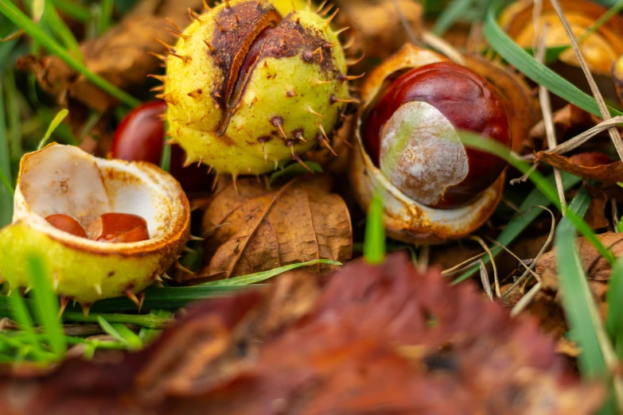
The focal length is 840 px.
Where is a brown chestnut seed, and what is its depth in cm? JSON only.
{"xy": [433, 133], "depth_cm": 19.6}
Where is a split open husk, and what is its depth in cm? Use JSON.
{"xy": [394, 200], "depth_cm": 21.0}
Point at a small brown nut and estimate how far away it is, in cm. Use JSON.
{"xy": [118, 228], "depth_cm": 19.9}
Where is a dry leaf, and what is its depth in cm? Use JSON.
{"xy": [273, 228], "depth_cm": 20.6}
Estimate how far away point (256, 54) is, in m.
0.19
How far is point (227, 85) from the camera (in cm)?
19.4
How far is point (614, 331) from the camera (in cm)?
15.4
